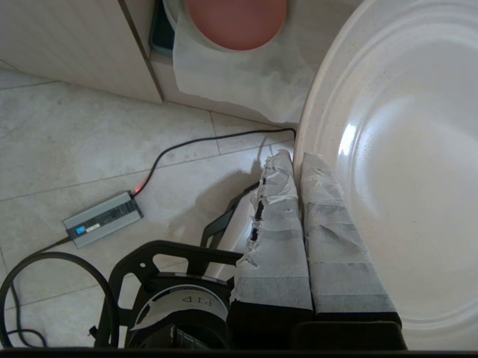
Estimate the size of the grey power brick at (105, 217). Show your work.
Real span ≈ 22.9 cm
Edges: (69, 235), (136, 203)
Span in pixels = √((136 − 69)² + (235 − 203)²) = 74 px
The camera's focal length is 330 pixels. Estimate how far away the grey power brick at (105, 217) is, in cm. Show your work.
Depth = focal length × real span / span in pixels = 330 × 22.9 / 74 = 102.1 cm
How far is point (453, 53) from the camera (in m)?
0.16
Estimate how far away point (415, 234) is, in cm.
17.6
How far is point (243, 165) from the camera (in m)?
1.17
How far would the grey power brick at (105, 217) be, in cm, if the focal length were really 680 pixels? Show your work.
Depth = focal length × real span / span in pixels = 680 × 22.9 / 74 = 210.4 cm
